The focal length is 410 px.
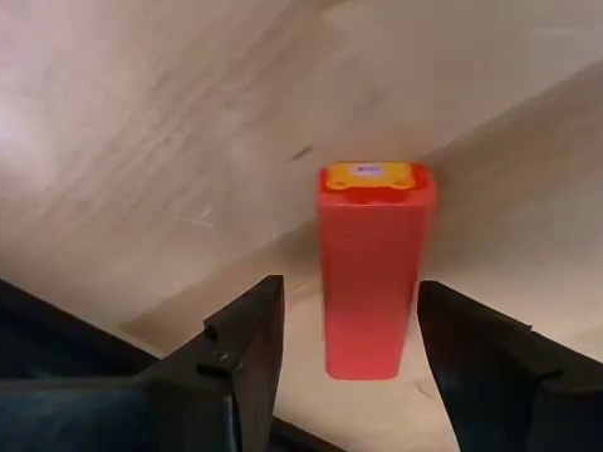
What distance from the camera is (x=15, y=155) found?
0.095 metres

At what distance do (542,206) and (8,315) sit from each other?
0.153 metres

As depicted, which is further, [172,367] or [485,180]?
[485,180]

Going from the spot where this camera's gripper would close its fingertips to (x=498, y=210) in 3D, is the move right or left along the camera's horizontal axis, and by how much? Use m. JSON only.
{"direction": "right", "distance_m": 0.035}

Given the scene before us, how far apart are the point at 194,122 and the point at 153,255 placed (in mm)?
47

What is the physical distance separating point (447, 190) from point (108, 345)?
0.122 metres

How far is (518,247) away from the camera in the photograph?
0.108 m

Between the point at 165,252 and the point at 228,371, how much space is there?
0.061m

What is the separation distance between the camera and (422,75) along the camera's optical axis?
3.04 inches

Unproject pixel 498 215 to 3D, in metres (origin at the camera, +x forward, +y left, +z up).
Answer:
(0.100, -0.049, 0.003)

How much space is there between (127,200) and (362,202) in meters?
0.060

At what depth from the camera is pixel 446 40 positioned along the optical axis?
73mm

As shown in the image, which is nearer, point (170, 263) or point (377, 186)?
point (377, 186)

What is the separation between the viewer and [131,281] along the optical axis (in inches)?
4.96

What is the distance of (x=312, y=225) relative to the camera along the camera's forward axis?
105mm

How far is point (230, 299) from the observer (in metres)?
0.129

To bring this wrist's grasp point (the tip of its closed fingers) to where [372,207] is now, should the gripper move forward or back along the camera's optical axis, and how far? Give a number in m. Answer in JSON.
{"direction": "back", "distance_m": 0.029}

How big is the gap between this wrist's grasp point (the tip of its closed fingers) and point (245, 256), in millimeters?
33

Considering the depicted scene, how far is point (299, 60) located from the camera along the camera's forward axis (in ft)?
0.252

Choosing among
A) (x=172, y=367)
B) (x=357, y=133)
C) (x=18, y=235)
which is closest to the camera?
(x=172, y=367)

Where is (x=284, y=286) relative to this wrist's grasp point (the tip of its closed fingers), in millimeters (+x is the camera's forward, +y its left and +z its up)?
(14, 19, 2)

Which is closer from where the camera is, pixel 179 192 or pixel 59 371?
pixel 179 192

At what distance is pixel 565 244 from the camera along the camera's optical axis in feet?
0.346

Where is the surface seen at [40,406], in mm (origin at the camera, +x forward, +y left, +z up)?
(36, 23, -16)

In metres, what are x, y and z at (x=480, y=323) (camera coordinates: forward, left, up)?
(0.077, -0.035, -0.019)

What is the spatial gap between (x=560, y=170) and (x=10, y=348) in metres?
0.157

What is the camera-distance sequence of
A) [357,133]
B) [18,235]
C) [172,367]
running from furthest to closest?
1. [18,235]
2. [357,133]
3. [172,367]
